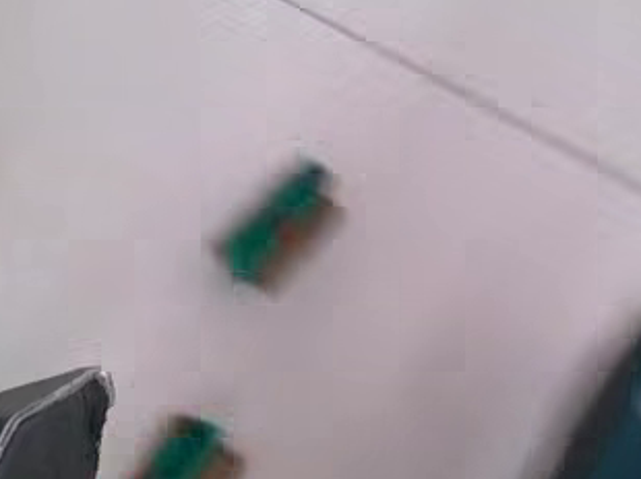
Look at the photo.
Tell me the distance from the viewpoint to pixel (253, 205). Approx. 26.4 cm
How far off is pixel (205, 413) from whoever took this picture? Approx. 22.9 cm
Any idea how far pixel (3, 432) is from pixel (317, 195)? Approx. 18.7 cm
How far from the camera would you say pixel (317, 195) is? Approx. 25.5 cm
Which is nearer to the camera, would you say: pixel (307, 157) or pixel (38, 389)? Pixel (38, 389)
the depth at pixel (333, 42)? Approx. 30.0 cm
